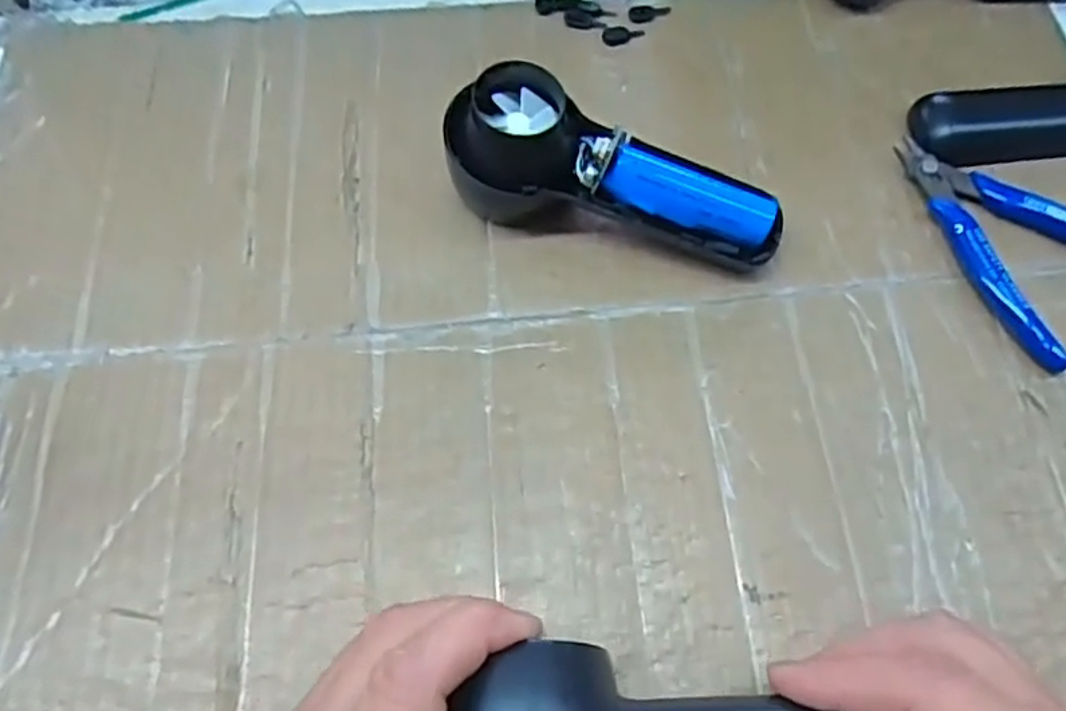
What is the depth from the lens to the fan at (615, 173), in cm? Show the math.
Edge pixels: (453, 98), (759, 267)
Actual size across the line of sight ≈ 15.0 cm
Size in pixels = √((759 − 453)² + (267 − 98)²) = 350 px
Focal length ≈ 780 px
Depth = focal length × actual size / size in pixels = 780 × 15.0 / 350 = 33.4 cm
